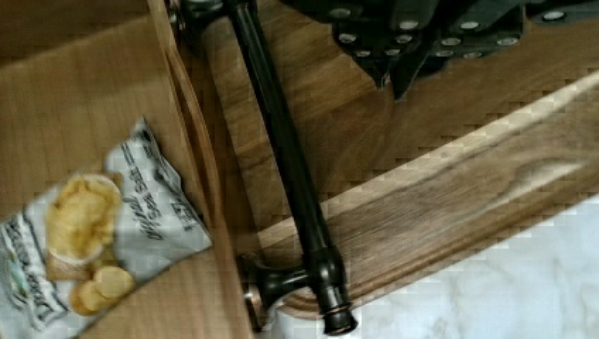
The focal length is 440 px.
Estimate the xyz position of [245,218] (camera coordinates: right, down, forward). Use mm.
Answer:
(-49, 43, 348)

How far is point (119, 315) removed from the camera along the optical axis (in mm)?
355

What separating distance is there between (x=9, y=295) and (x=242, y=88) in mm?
253

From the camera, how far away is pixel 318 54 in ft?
1.345

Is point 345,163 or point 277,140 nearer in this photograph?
point 277,140

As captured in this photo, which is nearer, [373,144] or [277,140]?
[277,140]

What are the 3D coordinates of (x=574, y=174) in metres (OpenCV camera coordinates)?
(0.222, 0.008, 0.362)

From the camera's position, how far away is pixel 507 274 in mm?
355

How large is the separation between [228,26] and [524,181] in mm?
303

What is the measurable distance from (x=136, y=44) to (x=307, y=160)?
0.644ft

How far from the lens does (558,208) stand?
1.172 feet

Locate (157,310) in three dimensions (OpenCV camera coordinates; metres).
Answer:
(-0.120, 0.117, 0.353)

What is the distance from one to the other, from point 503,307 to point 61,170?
0.392 meters

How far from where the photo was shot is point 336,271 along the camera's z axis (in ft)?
0.967

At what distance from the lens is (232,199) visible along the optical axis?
32.2cm

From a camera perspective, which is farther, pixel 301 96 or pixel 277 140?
pixel 301 96

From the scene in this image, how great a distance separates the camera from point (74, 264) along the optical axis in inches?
12.77

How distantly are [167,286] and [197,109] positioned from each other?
0.150 m

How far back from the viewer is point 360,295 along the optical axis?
354 millimetres

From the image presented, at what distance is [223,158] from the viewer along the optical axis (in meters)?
0.337

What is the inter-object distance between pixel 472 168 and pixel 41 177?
0.376 m
